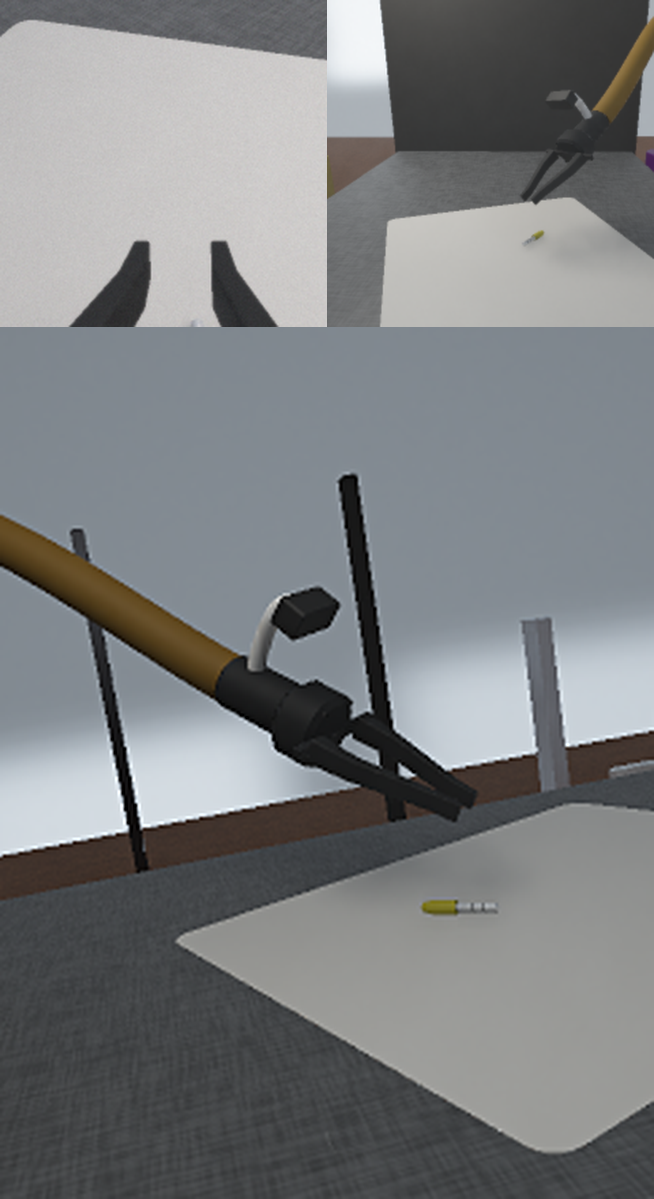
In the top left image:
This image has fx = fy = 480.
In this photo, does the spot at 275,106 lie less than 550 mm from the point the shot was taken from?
Yep.
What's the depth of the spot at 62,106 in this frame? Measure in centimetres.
35.2 cm.
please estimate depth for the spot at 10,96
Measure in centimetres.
37.0 cm.
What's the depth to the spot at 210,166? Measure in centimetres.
28.9 cm.
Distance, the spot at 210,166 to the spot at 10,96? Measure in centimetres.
17.4 cm.
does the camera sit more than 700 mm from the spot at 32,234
Nope.
